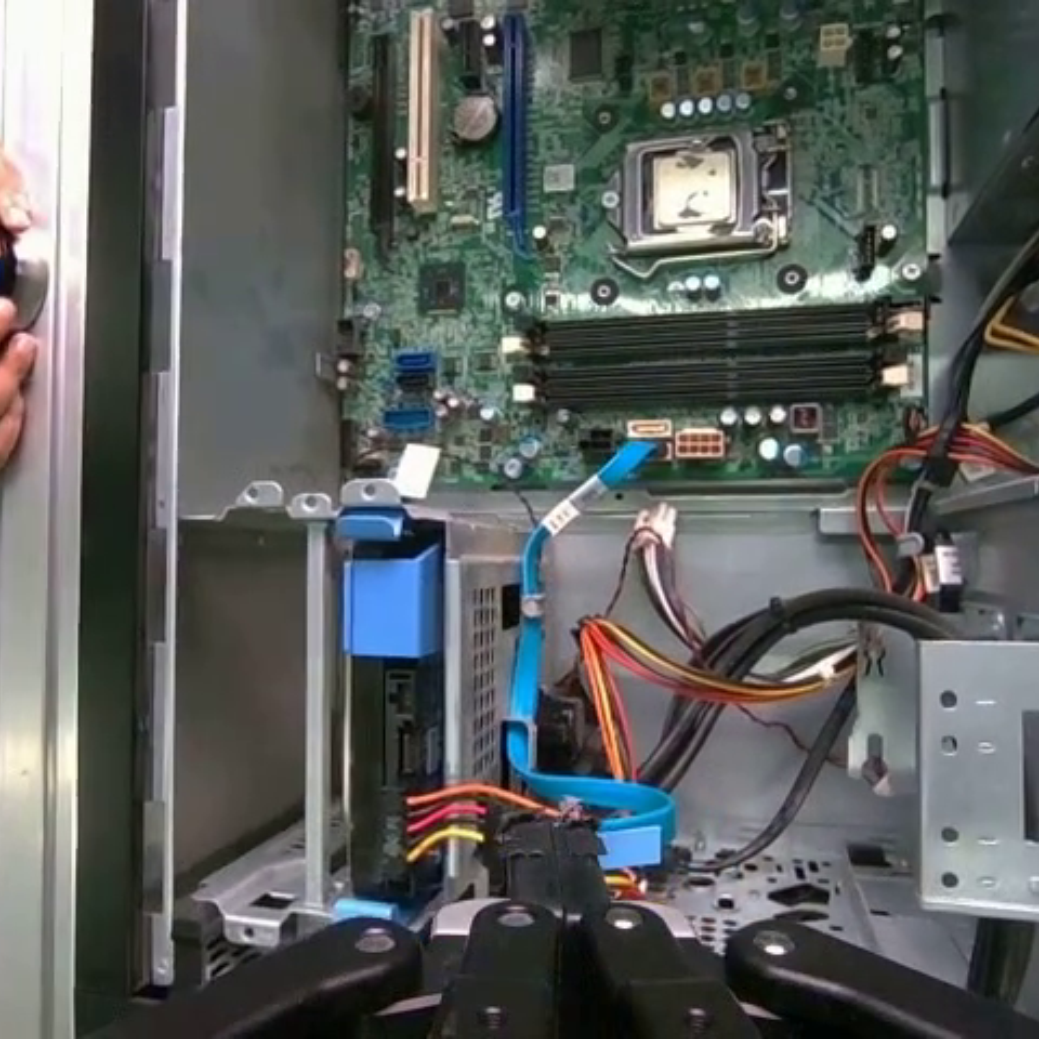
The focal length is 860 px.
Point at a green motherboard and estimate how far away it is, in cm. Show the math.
Location: (639, 215)
Edges: (347, 244), (925, 244)
Apparent size = 925 - 347 = 578 px
Physical size: about 24.6 cm
Distance = focal length * physical size / apparent size = 860 * 24.6 / 578 = 36.6 cm
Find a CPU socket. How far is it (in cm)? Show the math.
Location: (702, 193)
Edges: (613, 191), (790, 187)
Apparent size = sqrt((790 - 613)^2 + (191 - 187)^2) = 177 px
Physical size: about 7.2 cm
Distance = focal length * physical size / apparent size = 860 * 7.2 / 177 = 35.0 cm
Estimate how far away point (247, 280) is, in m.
0.327
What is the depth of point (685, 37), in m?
0.357
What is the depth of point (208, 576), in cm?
29.9
